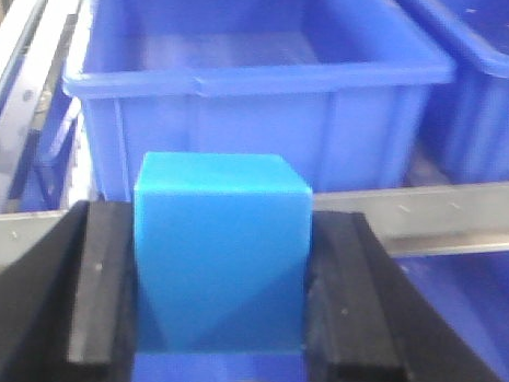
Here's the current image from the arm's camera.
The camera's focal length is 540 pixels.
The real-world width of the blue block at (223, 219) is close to 3.3 centimeters.
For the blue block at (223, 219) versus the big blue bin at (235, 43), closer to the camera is the blue block.
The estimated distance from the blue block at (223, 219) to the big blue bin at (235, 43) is 85.3 centimeters.
